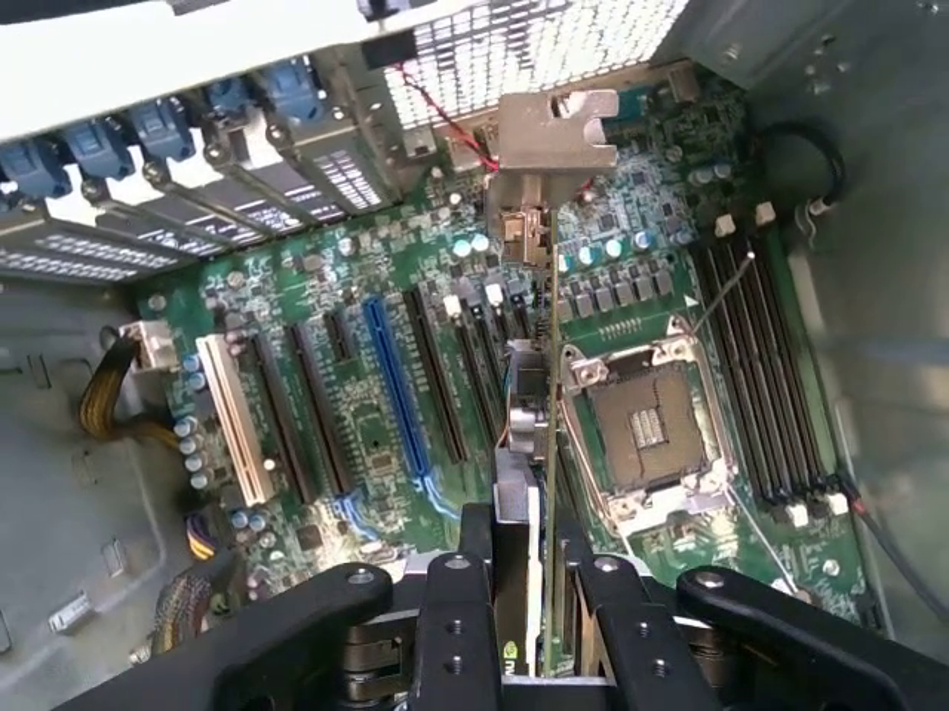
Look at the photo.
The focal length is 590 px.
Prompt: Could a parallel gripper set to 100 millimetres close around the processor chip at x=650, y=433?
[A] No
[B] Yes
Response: B

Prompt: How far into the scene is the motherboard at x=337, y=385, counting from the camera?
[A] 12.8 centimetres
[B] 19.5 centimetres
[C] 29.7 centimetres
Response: C

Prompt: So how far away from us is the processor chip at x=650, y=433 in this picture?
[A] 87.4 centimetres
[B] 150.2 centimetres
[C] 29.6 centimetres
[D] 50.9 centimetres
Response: C

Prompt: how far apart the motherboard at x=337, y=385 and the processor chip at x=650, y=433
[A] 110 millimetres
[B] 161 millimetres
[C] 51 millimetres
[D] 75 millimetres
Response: B

